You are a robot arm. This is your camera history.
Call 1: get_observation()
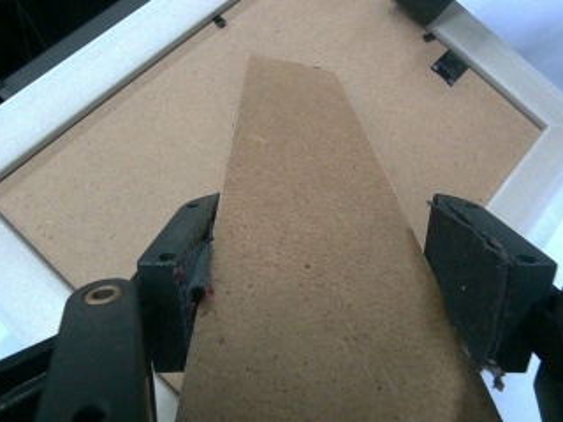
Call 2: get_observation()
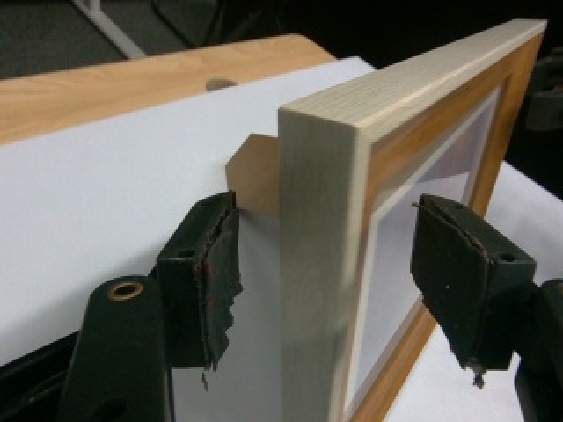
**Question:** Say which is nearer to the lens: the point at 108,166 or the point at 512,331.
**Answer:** the point at 512,331

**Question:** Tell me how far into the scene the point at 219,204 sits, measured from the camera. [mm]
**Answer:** around 98 millimetres

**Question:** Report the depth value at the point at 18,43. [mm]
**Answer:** around 1375 millimetres

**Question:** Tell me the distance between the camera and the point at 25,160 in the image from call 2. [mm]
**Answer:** around 276 millimetres

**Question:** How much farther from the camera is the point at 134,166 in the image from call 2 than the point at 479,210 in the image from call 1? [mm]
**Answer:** 218 millimetres

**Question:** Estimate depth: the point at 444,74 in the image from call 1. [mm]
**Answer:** around 190 millimetres

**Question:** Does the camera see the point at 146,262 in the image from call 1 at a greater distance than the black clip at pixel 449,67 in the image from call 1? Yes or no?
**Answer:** no

